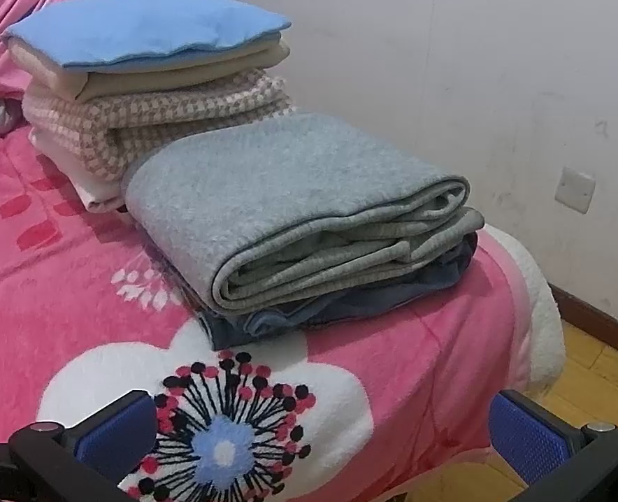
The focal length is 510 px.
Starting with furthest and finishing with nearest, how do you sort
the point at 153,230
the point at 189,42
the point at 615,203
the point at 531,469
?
1. the point at 615,203
2. the point at 189,42
3. the point at 153,230
4. the point at 531,469

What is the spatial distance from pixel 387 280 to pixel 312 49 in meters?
1.34

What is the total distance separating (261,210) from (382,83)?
1189 mm

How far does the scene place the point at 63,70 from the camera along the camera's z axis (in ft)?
1.27

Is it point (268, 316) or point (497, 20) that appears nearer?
point (268, 316)

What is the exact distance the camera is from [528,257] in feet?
1.63

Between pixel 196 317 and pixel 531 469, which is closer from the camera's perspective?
pixel 531 469

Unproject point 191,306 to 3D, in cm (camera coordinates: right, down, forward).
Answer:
(-9.2, 4.3, 39.8)

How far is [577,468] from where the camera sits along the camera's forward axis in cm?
7.0

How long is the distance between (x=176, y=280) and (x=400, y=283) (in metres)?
0.18

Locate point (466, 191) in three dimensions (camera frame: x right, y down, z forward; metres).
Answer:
(0.128, -0.049, 0.410)

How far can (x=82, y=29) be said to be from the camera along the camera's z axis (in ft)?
1.35

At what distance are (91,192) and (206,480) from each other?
0.947 ft

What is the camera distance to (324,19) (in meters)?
1.48

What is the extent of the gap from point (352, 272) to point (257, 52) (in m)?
0.29

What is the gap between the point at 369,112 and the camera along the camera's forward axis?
1.48 m

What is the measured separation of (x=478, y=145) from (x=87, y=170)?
103.3cm

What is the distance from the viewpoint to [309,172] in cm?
42.0

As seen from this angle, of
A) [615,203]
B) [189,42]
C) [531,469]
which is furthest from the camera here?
[615,203]

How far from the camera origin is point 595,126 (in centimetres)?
99.7

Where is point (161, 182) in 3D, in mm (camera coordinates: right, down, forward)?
(-116, -54, 399)

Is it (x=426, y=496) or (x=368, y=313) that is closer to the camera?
(x=368, y=313)

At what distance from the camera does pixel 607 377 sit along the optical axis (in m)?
1.02
